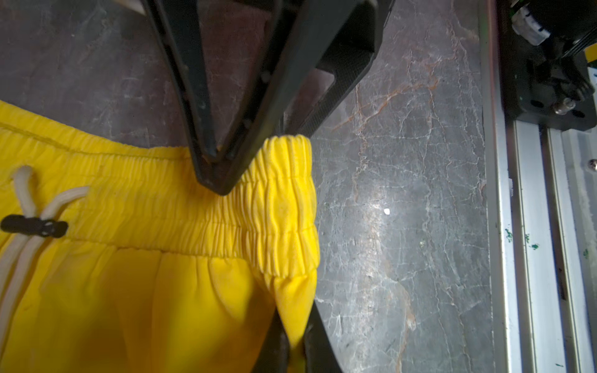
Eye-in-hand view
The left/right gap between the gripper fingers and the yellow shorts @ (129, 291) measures 0.087 m to the left.
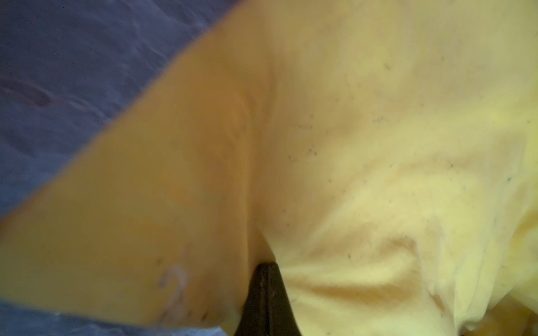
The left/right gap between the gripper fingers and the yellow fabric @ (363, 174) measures 0.048 m to the right.
